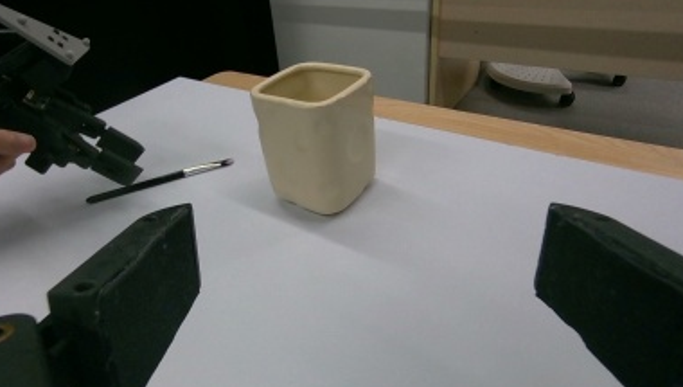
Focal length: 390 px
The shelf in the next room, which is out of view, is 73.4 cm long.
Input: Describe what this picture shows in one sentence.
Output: A cream square cup and a thin brush are on a white tabletop, with dark gripper jaws in the foreground and part of another gripper device at the left.
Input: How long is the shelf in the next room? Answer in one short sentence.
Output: The shelf is 73.4 cm long.
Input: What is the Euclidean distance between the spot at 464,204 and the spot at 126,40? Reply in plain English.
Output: Just about 55.3 inches.
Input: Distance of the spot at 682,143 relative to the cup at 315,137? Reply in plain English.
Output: Best guess: 67.8 inches.
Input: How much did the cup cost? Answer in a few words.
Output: Can't tell from the photo.
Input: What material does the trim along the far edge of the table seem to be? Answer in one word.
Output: Wood
